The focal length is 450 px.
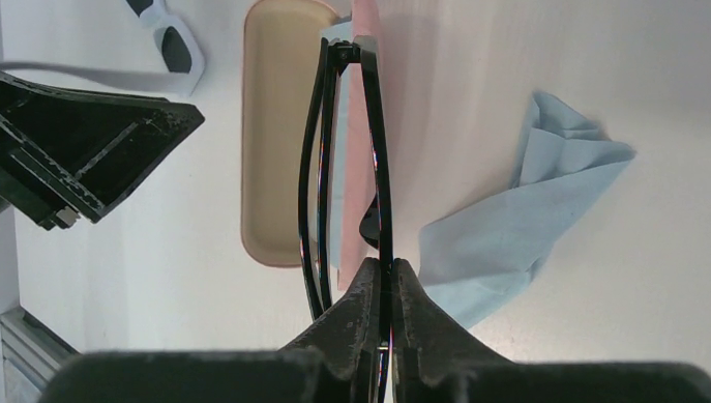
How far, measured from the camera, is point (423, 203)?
0.26 metres

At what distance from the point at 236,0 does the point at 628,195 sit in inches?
11.37

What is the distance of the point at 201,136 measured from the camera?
0.37 metres

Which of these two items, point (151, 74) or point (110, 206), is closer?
point (110, 206)

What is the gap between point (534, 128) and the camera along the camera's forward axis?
20.6 centimetres

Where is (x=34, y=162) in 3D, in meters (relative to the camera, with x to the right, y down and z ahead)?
(-0.149, -0.018, 0.220)

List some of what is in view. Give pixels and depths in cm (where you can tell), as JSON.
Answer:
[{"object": "folded black sunglasses", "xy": [383, 174]}, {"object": "open pink case", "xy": [275, 122], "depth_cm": 28.2}]

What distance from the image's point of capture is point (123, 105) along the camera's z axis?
24.8 centimetres

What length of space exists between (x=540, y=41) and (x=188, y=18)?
27.9cm

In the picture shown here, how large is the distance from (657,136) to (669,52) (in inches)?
1.38

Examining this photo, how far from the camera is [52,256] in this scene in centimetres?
57.3

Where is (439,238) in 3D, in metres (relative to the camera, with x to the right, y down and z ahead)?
(0.047, 0.021, 0.245)

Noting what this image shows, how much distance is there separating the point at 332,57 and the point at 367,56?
1.1cm

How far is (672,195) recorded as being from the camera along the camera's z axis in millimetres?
181

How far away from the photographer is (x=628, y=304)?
0.20m

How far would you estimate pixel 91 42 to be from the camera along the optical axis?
0.46 metres

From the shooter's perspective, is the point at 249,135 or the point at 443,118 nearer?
the point at 443,118

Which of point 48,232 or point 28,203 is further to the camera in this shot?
point 48,232
